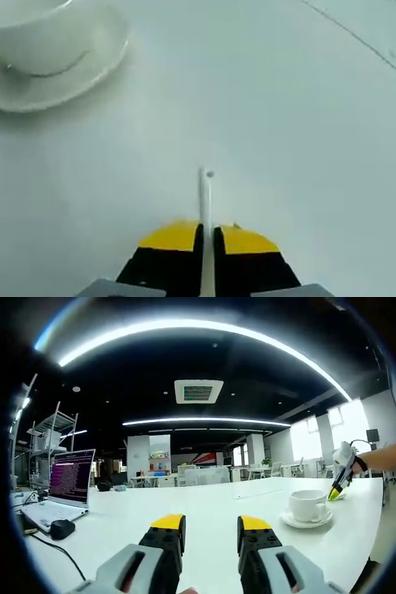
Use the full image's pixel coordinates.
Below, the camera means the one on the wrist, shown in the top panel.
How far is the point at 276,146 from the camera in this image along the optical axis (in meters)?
0.164

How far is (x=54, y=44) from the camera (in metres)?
0.125

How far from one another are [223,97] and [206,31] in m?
0.091

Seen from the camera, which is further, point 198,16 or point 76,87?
point 198,16

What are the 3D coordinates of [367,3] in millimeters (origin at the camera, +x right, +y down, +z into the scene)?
(400, -320, 389)

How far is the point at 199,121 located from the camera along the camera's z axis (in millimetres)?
168

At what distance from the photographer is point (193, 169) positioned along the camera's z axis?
150 mm

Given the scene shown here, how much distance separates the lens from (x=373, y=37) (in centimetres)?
28.8

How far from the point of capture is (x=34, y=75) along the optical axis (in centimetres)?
15.3

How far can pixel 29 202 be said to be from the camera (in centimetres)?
12.4

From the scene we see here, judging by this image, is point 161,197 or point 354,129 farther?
point 354,129

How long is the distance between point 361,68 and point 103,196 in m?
0.295

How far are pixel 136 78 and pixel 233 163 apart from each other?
10.0 centimetres

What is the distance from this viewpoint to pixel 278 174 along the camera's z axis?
0.153 metres

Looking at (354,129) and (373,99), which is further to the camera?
(373,99)

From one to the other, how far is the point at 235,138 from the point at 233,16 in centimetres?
16.8

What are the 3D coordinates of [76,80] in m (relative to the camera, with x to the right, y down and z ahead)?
(-0.090, -0.047, 0.159)
